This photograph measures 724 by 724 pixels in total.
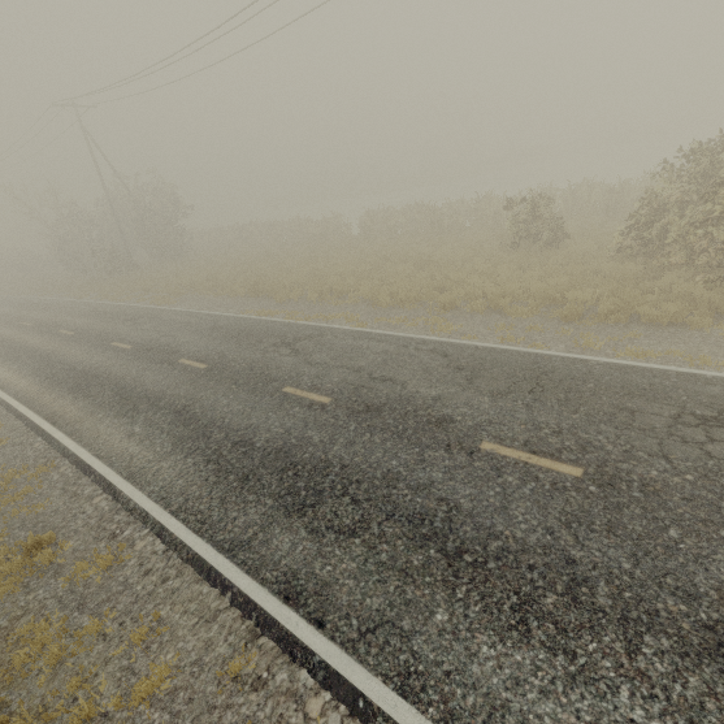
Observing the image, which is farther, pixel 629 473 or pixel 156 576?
pixel 156 576

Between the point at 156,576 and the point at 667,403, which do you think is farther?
the point at 667,403

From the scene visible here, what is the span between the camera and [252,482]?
706 cm

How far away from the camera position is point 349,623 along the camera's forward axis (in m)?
4.59

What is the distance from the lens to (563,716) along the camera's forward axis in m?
3.43

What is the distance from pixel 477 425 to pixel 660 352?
14.9 feet

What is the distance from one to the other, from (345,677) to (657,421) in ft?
18.6

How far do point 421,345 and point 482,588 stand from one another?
6789 millimetres

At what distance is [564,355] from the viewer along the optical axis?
880cm

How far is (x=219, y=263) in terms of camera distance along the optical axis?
29224 millimetres

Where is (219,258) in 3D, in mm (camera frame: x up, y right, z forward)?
(7514, -10303, 30643)

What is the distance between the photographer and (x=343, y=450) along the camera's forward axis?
726cm

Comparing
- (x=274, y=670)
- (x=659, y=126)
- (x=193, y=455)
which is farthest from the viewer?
(x=659, y=126)

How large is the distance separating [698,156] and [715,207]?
3502 mm

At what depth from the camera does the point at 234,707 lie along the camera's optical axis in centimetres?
425

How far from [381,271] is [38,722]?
55.6 ft

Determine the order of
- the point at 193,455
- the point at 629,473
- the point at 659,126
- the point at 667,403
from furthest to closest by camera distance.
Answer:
the point at 659,126, the point at 193,455, the point at 667,403, the point at 629,473

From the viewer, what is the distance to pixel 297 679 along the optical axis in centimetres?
433

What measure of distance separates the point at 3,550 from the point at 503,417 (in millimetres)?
8634

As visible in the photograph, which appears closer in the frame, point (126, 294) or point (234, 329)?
point (234, 329)
